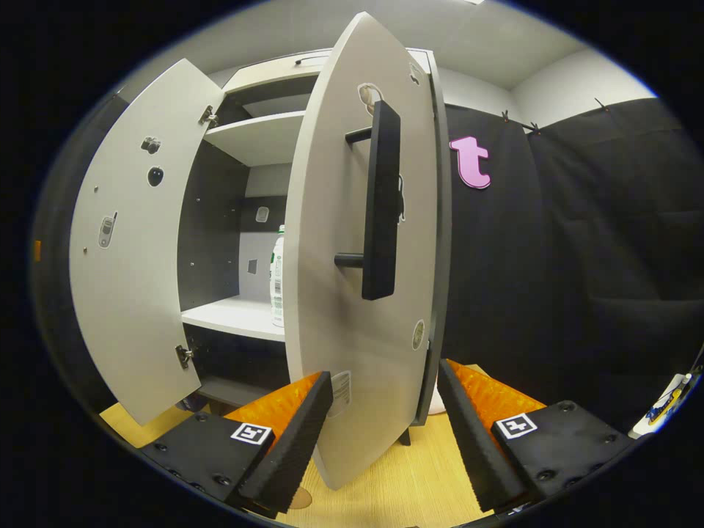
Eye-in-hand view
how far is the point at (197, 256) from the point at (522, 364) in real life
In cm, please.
137.4cm.
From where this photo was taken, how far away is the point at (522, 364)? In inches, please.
32.3in.
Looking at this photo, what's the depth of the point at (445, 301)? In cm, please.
34.9cm.
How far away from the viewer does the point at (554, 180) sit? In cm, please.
74.2cm.
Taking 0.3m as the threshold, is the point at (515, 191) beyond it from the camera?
Yes.
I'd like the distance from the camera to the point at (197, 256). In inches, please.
18.3in.
